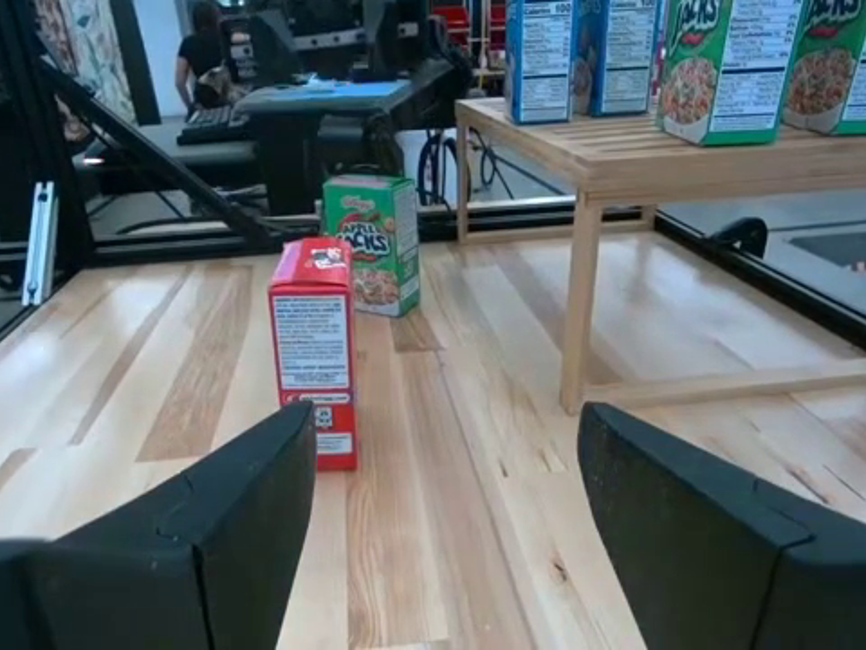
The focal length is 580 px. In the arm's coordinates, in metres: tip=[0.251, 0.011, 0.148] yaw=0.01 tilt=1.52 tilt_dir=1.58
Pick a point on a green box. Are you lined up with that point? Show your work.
Green box: pixel (727, 35)
Where the gripper would land, going straight down: below the picture
Error right in the picture ≈ 0.172 m
Error up in the picture ≈ 0.251 m
Picture right, in the arm's axes = (cos(yaw), sin(yaw)) = (cos(0.01), sin(0.01)) = (1.000, 0.010)
Picture up, in the arm's axes = (-sin(yaw), cos(yaw)) = (-0.010, 1.000)
Move = error right × picture right + error up × picture up = 0.172 × (1.000, 0.010) + 0.251 × (-0.010, 1.000) = (0.169, 0.253) m
New position = tip + move = (0.251, 0.011) + (0.169, 0.253) = (0.420, 0.264) m
Distance to move = √(0.169² + 0.253²) = 0.304 m
Lined up (within 0.02 m)? 0.304 ≥ 0.02, so no
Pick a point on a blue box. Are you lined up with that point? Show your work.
Blue box: pixel (552, 56)
Where the gripper would land, going straight down: below the picture
Error right in the picture ≈ 0.113 m
Error up in the picture ≈ 0.390 m
Picture right, in the arm's axes = (cos(yaw), sin(yaw)) = (cos(0.01), sin(0.01)) = (1.000, 0.010)
Picture up, in the arm's axes = (-sin(yaw), cos(yaw)) = (-0.010, 1.000)
Move = error right × picture right + error up × picture up = 0.113 × (1.000, 0.010) + 0.390 × (-0.010, 1.000) = (0.109, 0.391) m
New position = tip + move = (0.251, 0.011) + (0.109, 0.391) = (0.360, 0.402) m
Distance to move = √(0.109² + 0.391²) = 0.406 m
Lined up (within 0.02 m)? 0.406 ≥ 0.02, so no
